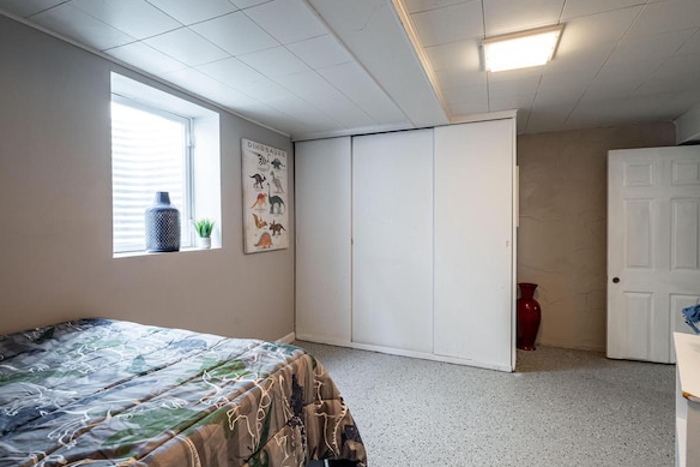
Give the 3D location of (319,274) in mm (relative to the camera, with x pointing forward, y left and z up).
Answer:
(3675, 342, -456)

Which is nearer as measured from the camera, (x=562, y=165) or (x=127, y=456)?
(x=127, y=456)

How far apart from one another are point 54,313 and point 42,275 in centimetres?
21

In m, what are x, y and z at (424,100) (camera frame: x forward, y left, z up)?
(2.49, -0.57, 1.02)

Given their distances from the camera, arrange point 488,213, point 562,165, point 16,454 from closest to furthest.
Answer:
point 16,454 → point 488,213 → point 562,165

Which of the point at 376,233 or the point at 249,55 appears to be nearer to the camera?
the point at 249,55

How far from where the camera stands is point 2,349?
4.43 ft

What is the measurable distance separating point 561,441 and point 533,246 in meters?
2.15

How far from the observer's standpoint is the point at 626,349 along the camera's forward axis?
3.11m

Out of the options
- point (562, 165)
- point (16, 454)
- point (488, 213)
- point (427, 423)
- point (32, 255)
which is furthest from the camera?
point (562, 165)

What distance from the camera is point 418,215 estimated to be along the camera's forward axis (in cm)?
327

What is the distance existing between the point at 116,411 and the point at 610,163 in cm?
404

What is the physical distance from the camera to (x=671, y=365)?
2953 millimetres

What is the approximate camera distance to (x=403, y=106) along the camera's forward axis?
8.63 feet

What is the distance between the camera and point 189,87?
2.32 m

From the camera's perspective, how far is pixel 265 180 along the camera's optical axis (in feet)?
10.6

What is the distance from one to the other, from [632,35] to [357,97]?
165 cm

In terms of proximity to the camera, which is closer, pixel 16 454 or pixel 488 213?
pixel 16 454

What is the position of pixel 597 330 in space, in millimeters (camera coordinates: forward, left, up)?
(3398, -2593, -1014)

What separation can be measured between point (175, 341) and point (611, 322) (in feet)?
12.3

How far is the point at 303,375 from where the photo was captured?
131cm

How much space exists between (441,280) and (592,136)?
223 cm

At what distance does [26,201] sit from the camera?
1.59 meters
